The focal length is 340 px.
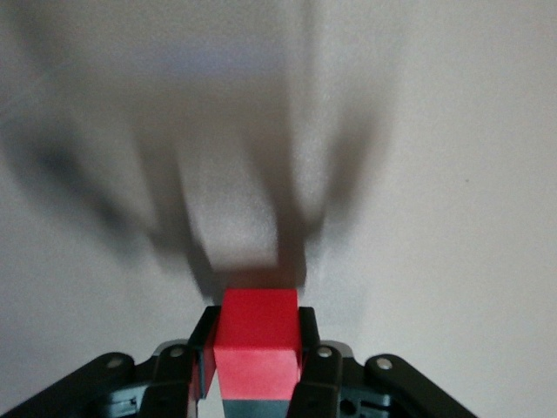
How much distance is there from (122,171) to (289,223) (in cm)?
6.6

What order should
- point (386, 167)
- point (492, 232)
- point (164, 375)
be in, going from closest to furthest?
1. point (164, 375)
2. point (386, 167)
3. point (492, 232)

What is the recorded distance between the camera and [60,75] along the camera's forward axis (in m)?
0.102

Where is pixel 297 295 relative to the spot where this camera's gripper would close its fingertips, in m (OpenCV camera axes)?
(0.018, -0.025, -0.011)

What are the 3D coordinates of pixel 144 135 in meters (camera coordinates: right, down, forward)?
(-0.046, -0.026, 0.114)

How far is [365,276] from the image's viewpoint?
156 mm

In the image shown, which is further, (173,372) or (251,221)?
(251,221)

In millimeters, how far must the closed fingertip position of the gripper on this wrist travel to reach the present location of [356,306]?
50

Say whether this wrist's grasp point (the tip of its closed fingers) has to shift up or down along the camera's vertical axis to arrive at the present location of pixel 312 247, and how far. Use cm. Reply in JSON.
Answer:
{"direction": "up", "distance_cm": 4.7}

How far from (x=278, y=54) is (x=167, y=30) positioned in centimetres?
3.3

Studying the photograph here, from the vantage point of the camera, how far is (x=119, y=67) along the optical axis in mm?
102

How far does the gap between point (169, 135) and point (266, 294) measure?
3.15 inches

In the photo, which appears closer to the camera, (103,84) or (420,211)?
(103,84)

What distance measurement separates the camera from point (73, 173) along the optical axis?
120 mm

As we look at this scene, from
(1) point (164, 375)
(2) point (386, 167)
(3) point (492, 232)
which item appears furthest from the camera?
(3) point (492, 232)

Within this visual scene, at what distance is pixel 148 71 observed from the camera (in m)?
0.103

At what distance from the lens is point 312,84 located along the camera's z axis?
0.108 meters

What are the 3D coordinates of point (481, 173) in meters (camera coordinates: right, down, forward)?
(0.078, -0.015, 0.130)

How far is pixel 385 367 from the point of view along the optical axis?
0.107 m

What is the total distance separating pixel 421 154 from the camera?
12.4cm

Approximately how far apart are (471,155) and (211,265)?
11.3cm

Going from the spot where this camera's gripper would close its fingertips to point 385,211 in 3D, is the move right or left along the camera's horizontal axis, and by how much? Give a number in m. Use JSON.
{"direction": "right", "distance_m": 0.053}

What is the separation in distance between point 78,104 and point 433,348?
0.206m

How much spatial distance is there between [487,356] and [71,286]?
0.227 metres

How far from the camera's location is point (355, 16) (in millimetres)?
99

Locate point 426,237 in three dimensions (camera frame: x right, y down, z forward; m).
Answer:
(0.063, 0.011, 0.146)

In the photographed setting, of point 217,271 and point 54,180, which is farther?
point 217,271
